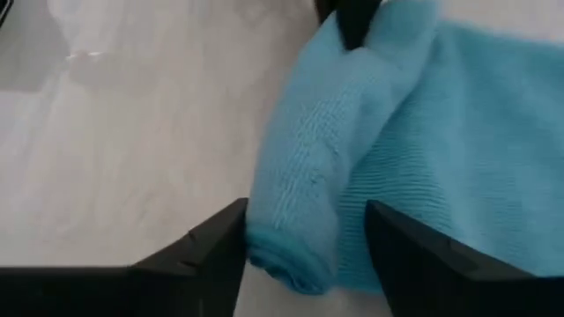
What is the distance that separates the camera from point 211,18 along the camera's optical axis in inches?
6.85

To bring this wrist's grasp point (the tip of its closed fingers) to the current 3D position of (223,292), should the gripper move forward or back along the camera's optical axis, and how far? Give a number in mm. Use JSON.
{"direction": "back", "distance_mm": 37}

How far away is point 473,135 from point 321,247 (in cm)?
10.3

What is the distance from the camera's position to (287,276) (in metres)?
0.09

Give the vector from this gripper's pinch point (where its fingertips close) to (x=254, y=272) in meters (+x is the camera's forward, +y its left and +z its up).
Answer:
(0.013, 0.023, -0.030)

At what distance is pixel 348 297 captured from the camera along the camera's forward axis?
0.384ft

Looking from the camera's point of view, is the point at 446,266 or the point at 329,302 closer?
the point at 446,266

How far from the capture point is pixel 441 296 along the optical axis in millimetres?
63

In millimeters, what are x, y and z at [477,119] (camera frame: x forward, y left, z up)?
(143, -98, 20)

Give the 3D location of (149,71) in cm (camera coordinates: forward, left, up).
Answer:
(16.1, 7.7, 5.0)

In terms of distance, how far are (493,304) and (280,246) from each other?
0.175ft

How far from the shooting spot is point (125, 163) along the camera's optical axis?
14.2 centimetres

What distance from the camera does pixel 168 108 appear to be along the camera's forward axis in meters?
0.15

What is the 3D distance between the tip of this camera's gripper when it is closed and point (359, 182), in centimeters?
2.5

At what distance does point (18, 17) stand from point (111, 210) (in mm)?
152

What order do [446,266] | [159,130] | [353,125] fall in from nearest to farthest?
[446,266]
[353,125]
[159,130]

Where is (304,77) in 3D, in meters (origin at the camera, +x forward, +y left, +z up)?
(0.124, -0.009, 0.036)

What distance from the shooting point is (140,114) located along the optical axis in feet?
0.50

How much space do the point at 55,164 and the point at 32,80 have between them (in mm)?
59

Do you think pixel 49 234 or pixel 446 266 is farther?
pixel 49 234

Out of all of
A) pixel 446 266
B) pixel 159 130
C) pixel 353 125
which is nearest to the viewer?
pixel 446 266

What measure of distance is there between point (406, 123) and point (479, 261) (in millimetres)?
82

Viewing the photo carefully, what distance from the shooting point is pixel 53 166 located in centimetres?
14.3

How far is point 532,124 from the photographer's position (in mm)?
139

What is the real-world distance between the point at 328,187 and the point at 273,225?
0.080 feet

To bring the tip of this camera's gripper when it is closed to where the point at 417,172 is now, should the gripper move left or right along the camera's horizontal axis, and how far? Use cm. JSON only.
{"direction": "right", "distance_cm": 4.6}

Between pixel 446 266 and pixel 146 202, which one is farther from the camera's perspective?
pixel 146 202
